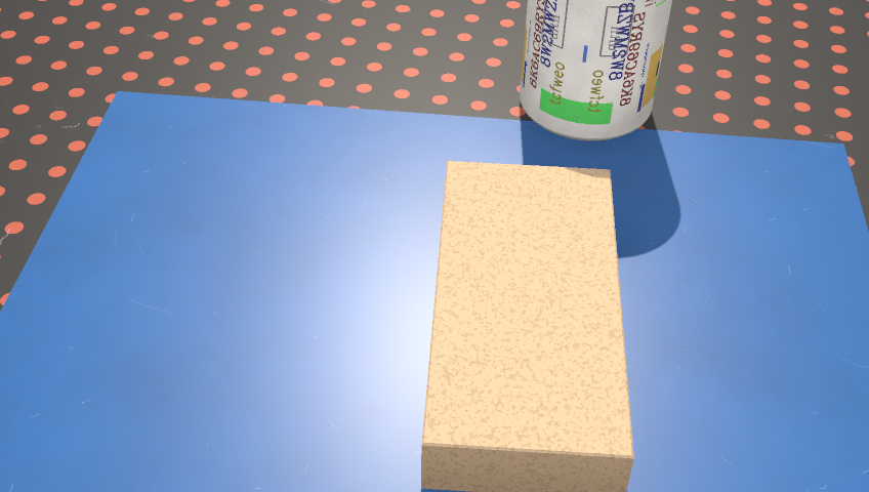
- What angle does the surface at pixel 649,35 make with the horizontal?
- around 90°
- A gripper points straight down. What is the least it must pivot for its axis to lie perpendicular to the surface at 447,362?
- around 0°
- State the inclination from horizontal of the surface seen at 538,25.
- around 90°
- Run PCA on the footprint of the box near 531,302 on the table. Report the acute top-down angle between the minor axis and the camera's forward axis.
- around 86°
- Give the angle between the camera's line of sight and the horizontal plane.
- around 43°
